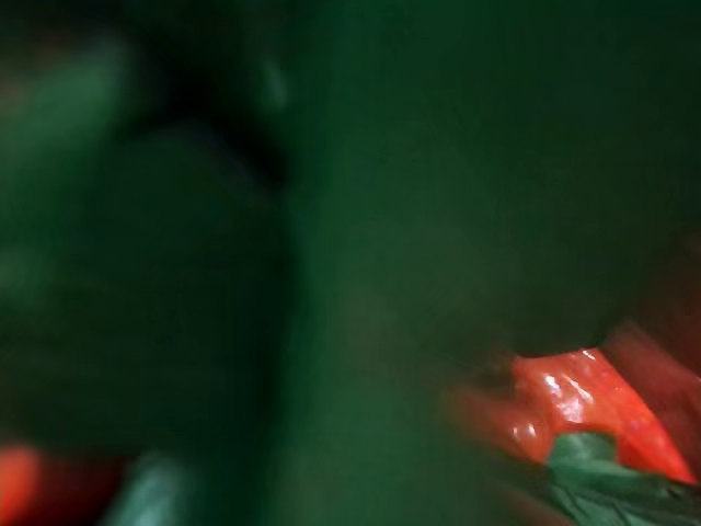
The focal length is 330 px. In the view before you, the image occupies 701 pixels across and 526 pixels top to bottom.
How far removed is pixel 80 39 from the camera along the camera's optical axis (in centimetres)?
9.2

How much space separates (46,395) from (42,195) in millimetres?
57

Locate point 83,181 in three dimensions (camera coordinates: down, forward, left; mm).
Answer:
(-27, 98, 82)

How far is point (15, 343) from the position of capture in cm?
9.2

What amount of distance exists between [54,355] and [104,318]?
0.016 metres

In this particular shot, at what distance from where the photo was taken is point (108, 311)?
0.098 metres

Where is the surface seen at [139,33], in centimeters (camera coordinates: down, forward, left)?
(-6.7, 9.2, 6.2)

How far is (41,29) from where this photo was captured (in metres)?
0.091

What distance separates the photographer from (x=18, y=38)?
0.091m

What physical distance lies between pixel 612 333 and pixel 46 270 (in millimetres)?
185

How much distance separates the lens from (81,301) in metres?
0.097

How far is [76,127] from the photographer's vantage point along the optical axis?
96mm

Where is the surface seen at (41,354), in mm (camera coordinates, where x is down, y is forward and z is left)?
(23, 92, 90)

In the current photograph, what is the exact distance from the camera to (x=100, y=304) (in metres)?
0.098

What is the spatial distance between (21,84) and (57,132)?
17mm

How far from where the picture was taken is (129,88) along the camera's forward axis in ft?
0.316
